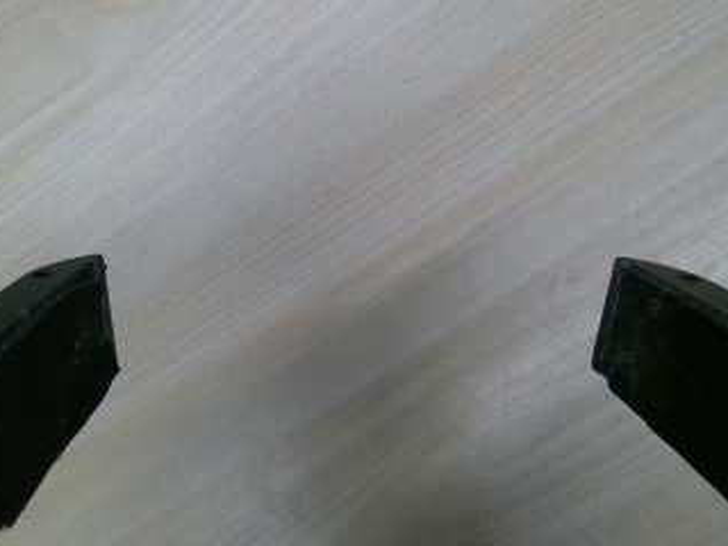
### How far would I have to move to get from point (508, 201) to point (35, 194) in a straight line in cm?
14.2 cm

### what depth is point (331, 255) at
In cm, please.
14.4 cm

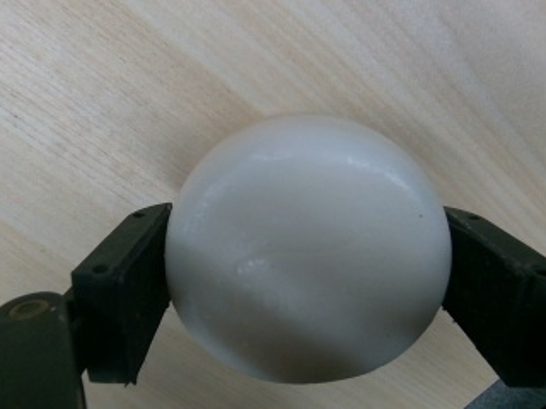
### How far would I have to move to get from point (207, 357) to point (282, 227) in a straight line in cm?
9.8 cm

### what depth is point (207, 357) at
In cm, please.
14.8 cm

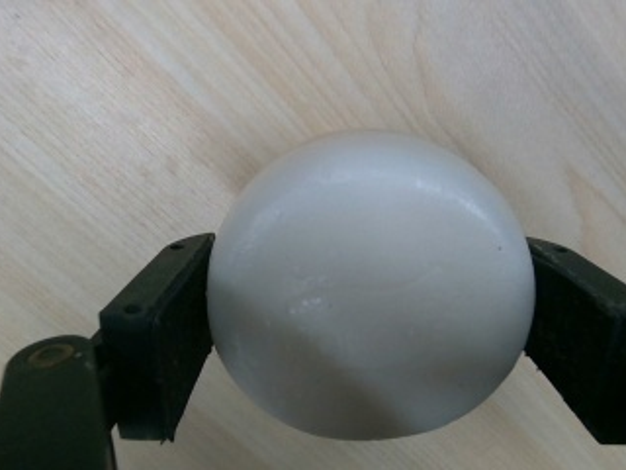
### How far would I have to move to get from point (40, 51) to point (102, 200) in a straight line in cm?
4.7 cm

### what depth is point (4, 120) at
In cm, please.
13.3 cm

